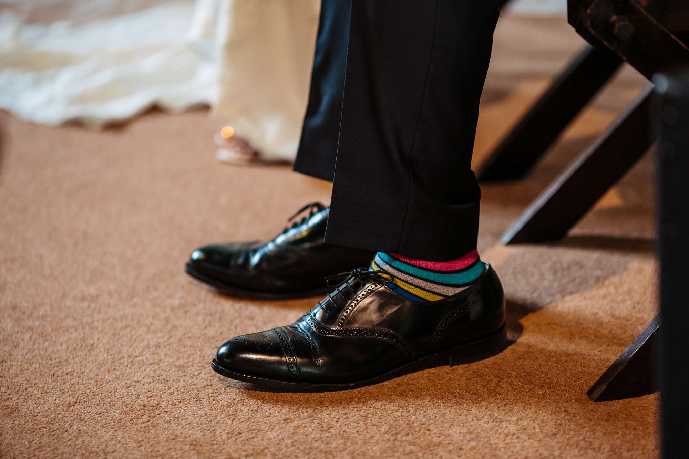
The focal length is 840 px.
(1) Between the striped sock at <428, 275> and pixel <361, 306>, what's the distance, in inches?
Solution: Around 2.9 in
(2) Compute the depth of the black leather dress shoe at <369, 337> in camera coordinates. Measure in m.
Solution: Around 0.804 m
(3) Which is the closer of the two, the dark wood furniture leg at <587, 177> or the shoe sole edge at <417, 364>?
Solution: The shoe sole edge
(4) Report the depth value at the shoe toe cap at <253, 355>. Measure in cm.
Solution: Around 79.0 cm
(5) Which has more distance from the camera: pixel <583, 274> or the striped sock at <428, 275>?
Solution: Pixel <583, 274>
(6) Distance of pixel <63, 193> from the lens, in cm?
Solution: Around 128.4 cm
